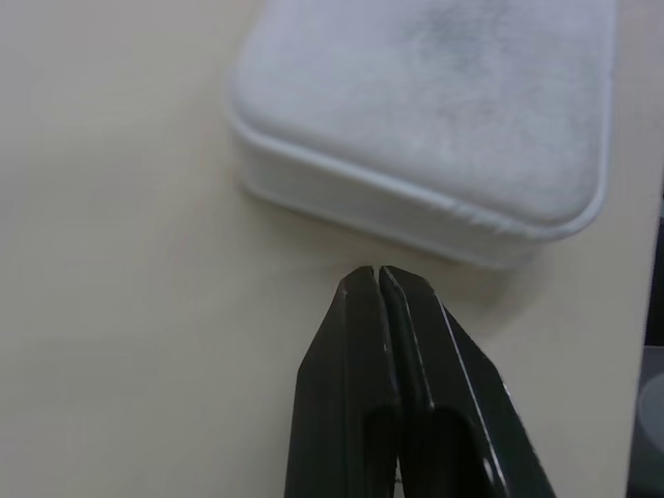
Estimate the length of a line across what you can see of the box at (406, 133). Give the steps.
Actual size ≈ 8.2 cm
Edges: (233, 133), (609, 133)
Size in pixels = 609 - 233 = 376 px
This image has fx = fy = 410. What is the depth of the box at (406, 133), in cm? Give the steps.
Distance = focal length · actual size / size in pixels = 410 · 8.2 / 376 = 8.9 cm
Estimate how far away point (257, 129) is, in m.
0.081
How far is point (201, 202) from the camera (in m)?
0.106
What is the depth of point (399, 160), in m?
0.080
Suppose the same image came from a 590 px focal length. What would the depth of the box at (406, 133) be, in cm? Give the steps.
Distance = focal length · actual size / size in pixels = 590 · 8.2 / 376 = 12.9 cm
